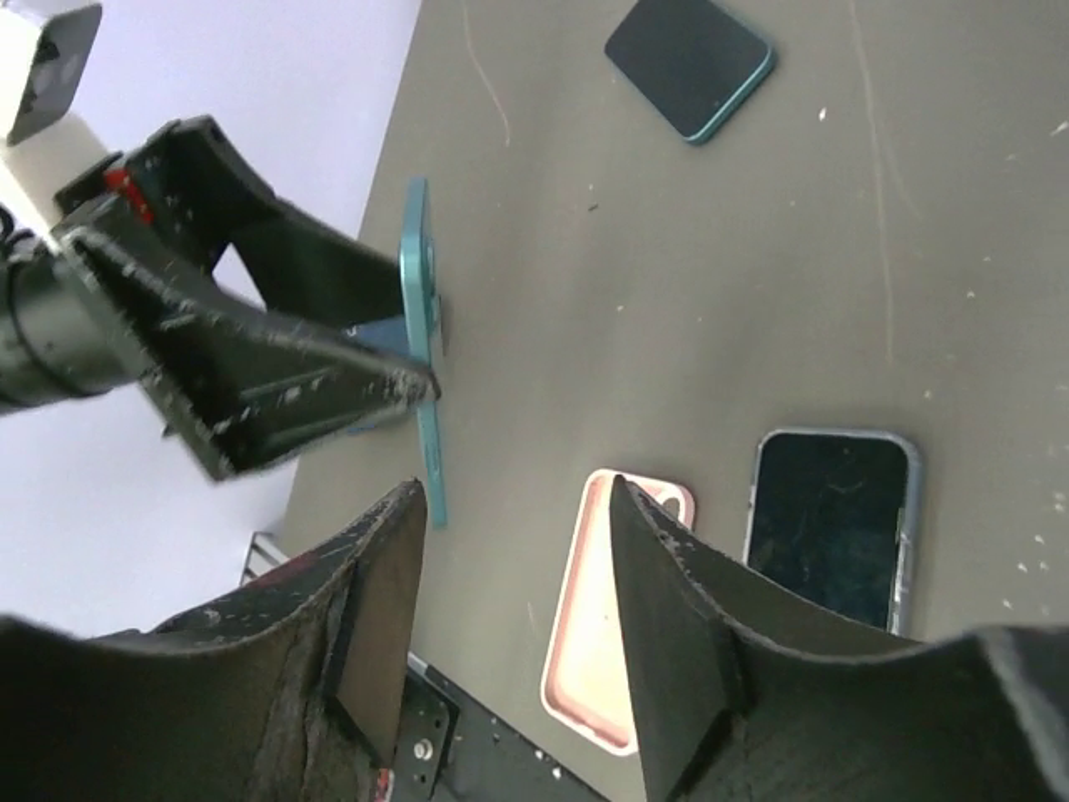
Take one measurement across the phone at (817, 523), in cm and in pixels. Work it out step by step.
Actual size ≈ 7.4 cm
Edges: (751, 516), (915, 535)
Size in the image = √((915 − 751)² + (535 − 516)²) = 165 px
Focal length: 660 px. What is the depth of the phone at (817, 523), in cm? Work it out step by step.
Depth = focal length × actual size ÷ size in the image = 660 × 7.4 ÷ 165 = 29.6 cm
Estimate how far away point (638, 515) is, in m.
0.118
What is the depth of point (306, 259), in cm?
28.2
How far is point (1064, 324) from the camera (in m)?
0.264
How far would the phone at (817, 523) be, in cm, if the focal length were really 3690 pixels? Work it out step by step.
Depth = focal length × actual size ÷ size in the image = 3690 × 7.4 ÷ 165 = 165.5 cm
